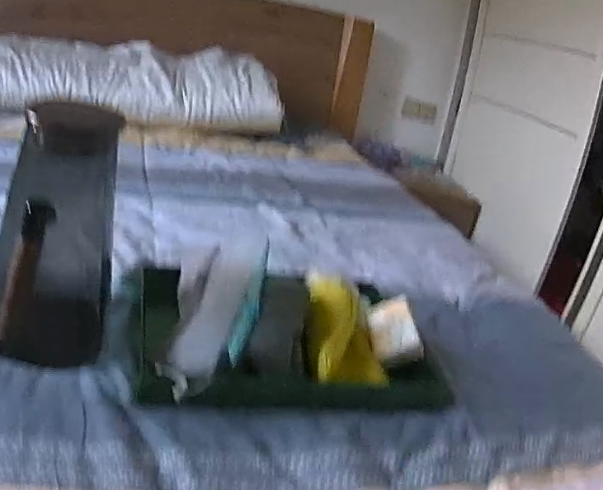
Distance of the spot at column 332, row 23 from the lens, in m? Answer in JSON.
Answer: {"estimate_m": 1.909}
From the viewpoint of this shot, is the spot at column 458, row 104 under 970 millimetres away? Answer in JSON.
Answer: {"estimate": false}
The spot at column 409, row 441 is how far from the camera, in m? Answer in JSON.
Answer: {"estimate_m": 0.450}
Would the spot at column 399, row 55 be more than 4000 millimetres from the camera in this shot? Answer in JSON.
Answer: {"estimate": false}
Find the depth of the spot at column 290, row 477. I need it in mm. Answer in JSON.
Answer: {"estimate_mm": 374}
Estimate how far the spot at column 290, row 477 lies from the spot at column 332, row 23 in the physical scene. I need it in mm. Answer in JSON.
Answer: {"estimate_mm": 1871}
